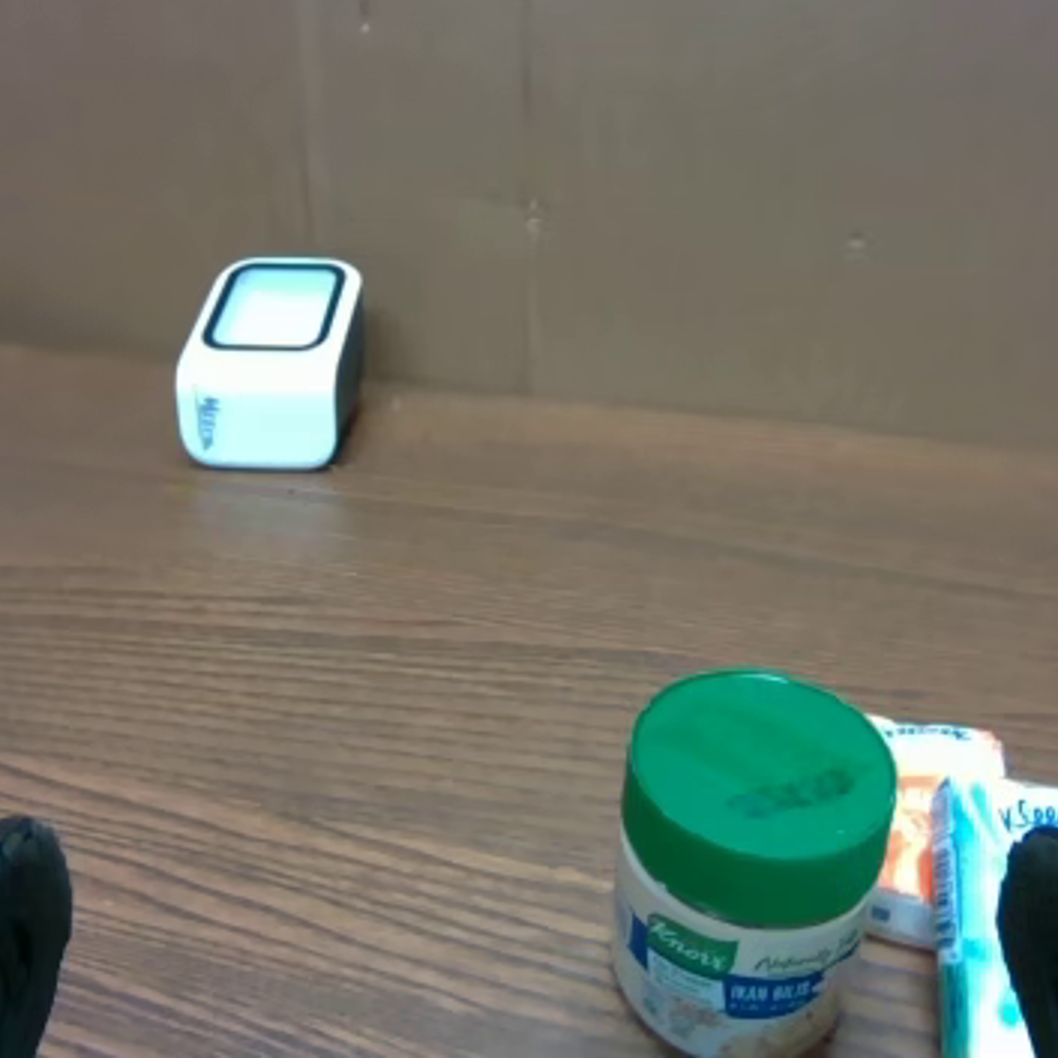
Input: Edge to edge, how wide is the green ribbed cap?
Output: I'd say 6.1 centimeters.
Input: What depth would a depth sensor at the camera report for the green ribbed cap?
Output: Around 22.7 centimeters.
